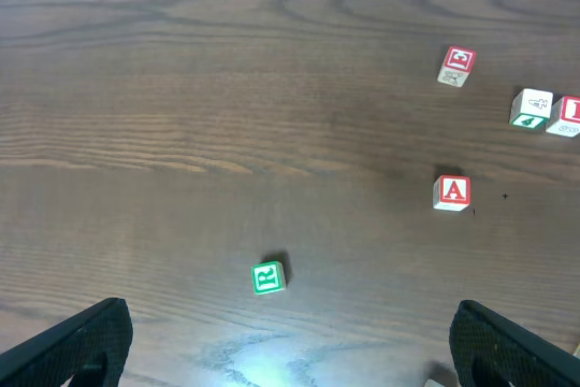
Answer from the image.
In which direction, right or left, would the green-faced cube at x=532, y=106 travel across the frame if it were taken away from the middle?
right
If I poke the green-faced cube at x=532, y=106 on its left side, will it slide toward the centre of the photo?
no
